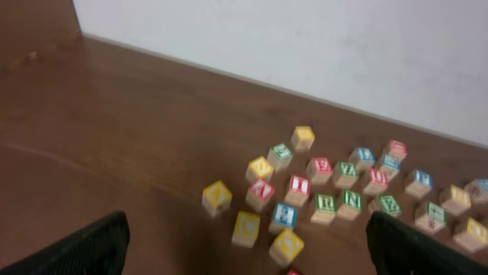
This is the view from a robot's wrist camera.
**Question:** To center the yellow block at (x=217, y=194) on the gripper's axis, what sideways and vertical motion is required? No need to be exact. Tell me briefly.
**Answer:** It's 4 cm to the left and 15 cm down.

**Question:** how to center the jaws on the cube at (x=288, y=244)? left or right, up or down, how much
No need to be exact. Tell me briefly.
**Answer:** Go 5 cm to the right and 18 cm down.

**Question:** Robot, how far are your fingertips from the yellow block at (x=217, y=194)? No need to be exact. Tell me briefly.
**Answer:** 25 cm from the fingertips.

